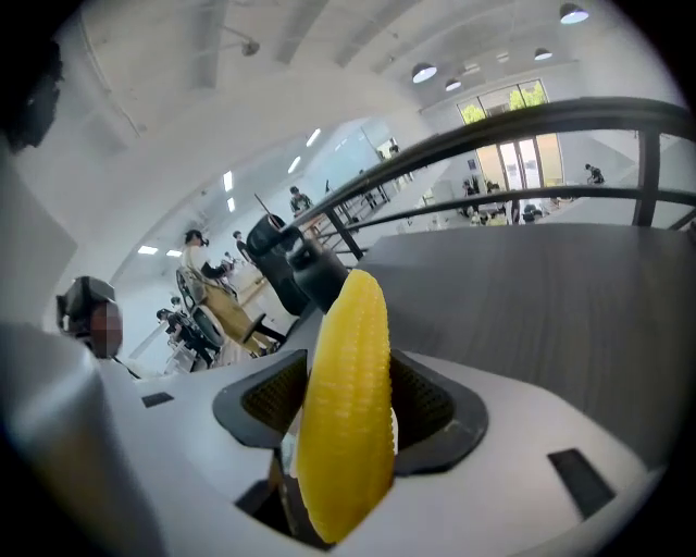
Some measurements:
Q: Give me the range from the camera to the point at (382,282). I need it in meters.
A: 0.450
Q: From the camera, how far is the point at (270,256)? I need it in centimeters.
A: 99.6
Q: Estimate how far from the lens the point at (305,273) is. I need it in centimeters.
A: 36.3
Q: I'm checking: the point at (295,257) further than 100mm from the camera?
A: yes
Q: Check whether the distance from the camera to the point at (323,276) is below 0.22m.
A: no
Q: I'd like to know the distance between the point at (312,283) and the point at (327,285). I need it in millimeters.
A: 35
